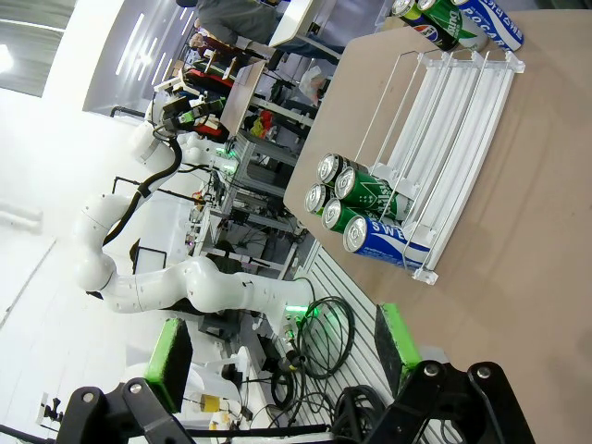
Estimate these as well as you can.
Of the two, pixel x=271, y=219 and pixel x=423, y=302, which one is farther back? pixel x=271, y=219
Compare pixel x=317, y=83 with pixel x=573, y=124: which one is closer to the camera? pixel x=573, y=124
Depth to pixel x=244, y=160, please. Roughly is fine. 258 cm
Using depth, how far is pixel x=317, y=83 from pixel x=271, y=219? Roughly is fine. 122 cm
